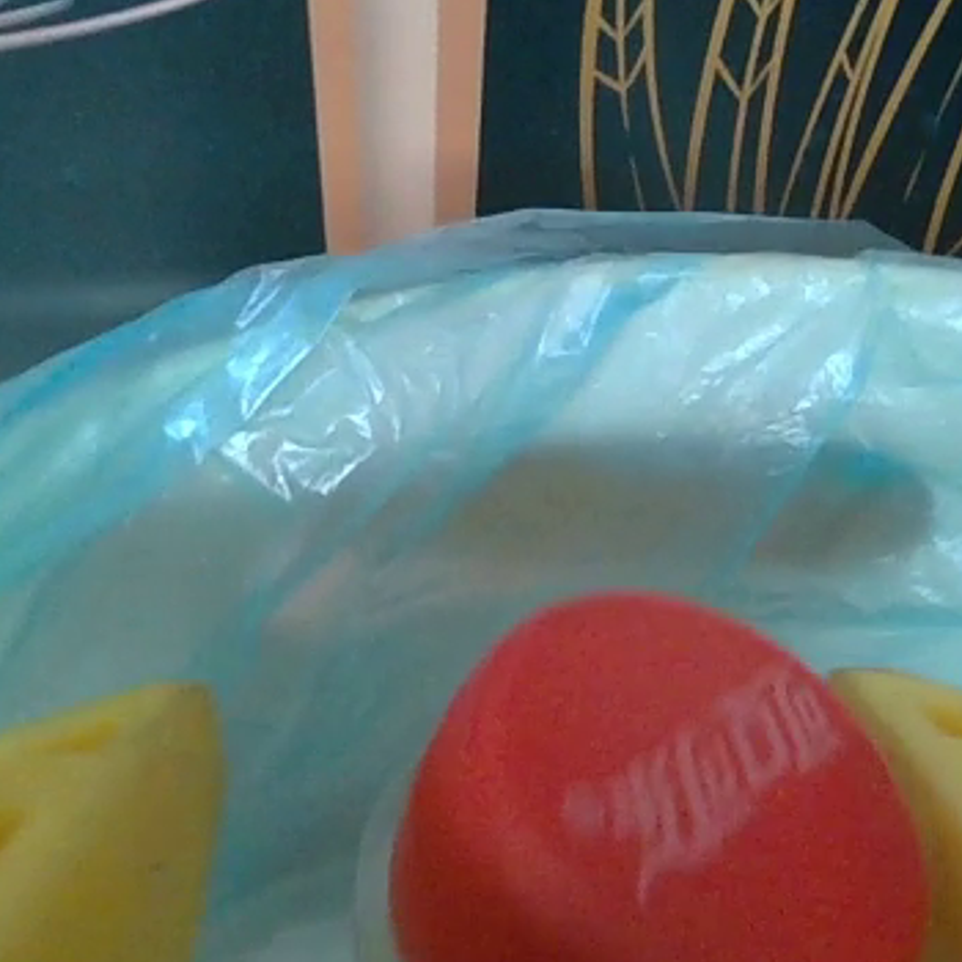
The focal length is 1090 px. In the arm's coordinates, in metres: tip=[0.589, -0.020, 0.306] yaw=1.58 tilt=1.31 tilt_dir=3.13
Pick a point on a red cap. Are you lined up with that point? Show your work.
Red cap: at (647, 801)
Where the gripper would land, going straight down: (515, 733)
Error right in the image ≈ 0.007 m
Error up in the image ≈ -0.016 m
Image right, in the arm's axes = (cos(yaw), sin(yaw)) = (cos(1.58), sin(1.58)) = (-0.009, 1.000)
Image up, in the arm's axes = (-sin(yaw), cos(yaw)) = (-1.000, -0.009)
Move = error right × image right + error up × image up = 0.007 × (-0.009, 1.000) + (-0.016) × (-1.000, -0.009) = (0.016, 0.007) m
New position = tip + move = (0.589, -0.020) + (0.016, 0.007) = (0.605, -0.013) m
Distance to move = √(0.016² + 0.007²) = 0.017 m
Lined up (within 0.02 m)? 0.017 < 0.02, so yes
